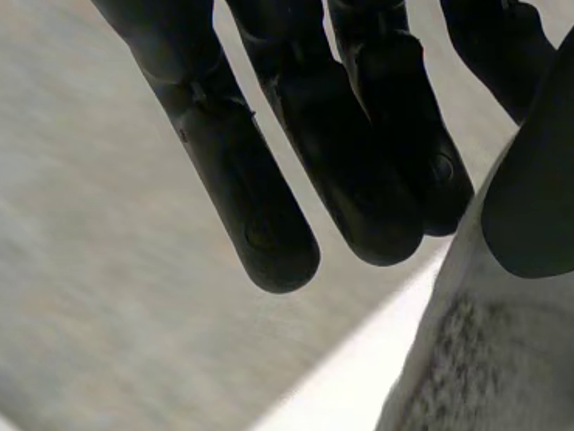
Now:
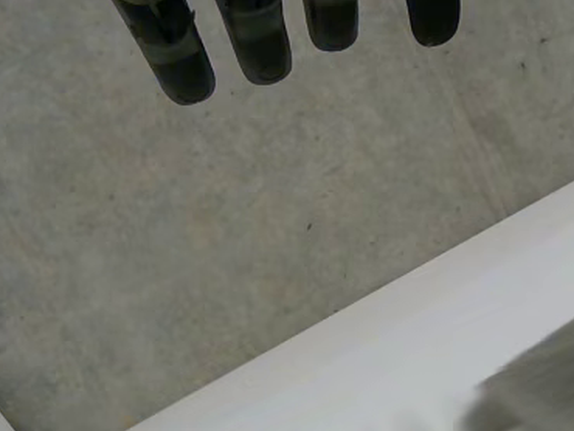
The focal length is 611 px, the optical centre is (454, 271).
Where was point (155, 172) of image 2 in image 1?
[171, 203]
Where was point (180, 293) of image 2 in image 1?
[226, 319]
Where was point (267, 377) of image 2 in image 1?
[337, 382]
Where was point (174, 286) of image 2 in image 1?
[218, 313]
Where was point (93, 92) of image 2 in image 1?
[88, 135]
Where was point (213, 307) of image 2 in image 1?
[262, 326]
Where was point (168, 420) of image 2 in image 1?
out of view
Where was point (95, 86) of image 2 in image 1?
[88, 128]
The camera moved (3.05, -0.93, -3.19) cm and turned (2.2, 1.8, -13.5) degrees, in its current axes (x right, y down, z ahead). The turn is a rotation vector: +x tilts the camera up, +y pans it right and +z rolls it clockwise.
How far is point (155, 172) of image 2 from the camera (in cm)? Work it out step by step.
Same point in image 1: (171, 203)
Lens distortion: small
Without the rotation = (171, 203) rotated by (-2.2, -1.8, 13.5) degrees = (170, 159)
Shift in x = 170 − 155 = 15 px
Pixels from centre = 170 − 454 = -284 px
Depth = (focal length × move right − pixels from centre × move ahead) / shift = (611 × 3.05 − (-284) × (-3.19)) / 15 = (1863.55 − 905.96) / 15 = 957.59 / 15 = 63.8 cm
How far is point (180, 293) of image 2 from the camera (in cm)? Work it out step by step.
Same point in image 1: (226, 319)
Lens distortion: small
Without the rotation = (226, 319) rotated by (-2.2, -1.8, 13.5) degrees = (196, 285)
Shift in x = 196 − 180 = 16 px
Pixels from centre = 196 − 454 = -258 px
Depth = (focal length × move right − pixels from centre × move ahead) / shift = (611 × 3.05 − (-258) × (-3.19)) / 16 = (1863.55 − 823.02) / 16 = 1040.53 / 16 = 65.0 cm
